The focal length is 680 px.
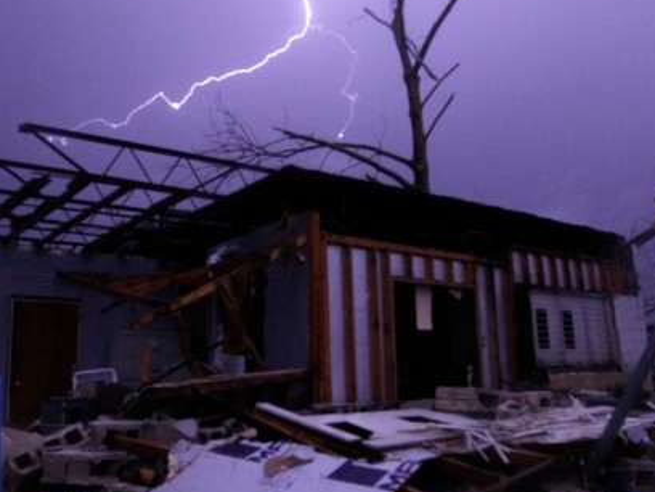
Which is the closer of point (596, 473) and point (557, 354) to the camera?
point (596, 473)

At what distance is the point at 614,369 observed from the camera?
14813 mm

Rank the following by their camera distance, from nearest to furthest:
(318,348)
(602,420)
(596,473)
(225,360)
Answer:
1. (596,473)
2. (602,420)
3. (318,348)
4. (225,360)

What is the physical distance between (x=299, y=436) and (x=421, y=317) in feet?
16.9

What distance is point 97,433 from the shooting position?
7.91 meters

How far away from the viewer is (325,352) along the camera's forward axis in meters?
10.6

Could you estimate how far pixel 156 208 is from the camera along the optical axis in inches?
457

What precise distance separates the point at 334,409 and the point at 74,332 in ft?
21.3

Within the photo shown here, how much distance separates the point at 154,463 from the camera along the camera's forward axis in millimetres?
7261

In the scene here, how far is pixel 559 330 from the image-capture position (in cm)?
1402

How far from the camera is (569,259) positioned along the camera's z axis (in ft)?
48.7

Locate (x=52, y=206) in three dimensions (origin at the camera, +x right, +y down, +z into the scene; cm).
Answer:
(-447, -64, 1096)

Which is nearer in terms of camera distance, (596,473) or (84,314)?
(596,473)

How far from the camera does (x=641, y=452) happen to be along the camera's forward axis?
24.9 feet

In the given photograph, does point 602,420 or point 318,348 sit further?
point 318,348

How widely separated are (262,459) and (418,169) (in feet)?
48.8

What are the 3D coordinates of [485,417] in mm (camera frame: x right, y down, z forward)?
(2196, 2380, 9602)

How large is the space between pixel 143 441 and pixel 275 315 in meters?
4.39

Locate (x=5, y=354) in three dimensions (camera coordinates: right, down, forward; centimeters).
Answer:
(-615, 207, 1288)

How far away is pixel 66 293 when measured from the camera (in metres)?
13.7

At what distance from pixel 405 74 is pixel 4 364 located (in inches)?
554

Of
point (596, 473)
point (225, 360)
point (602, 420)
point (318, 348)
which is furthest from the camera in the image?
point (225, 360)

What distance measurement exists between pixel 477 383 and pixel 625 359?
4423 millimetres
